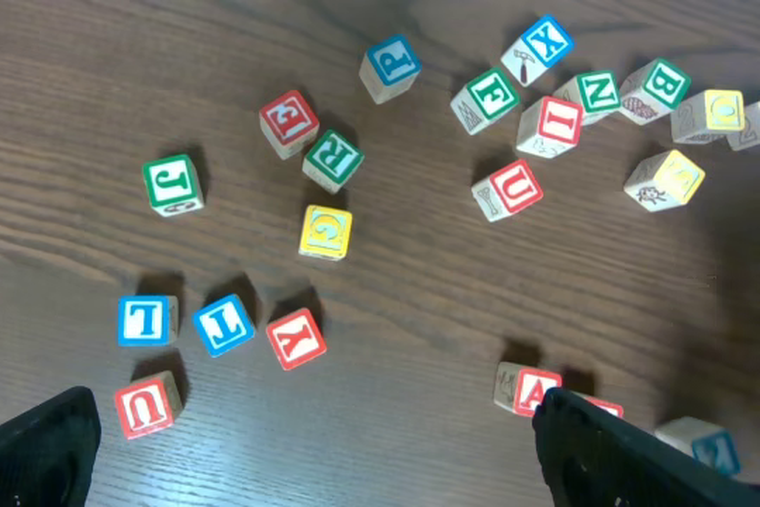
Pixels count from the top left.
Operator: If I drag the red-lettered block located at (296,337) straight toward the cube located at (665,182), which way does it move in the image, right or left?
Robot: Right
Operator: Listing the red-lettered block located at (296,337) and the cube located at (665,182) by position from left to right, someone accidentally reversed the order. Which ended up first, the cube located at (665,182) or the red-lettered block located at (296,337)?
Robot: The cube
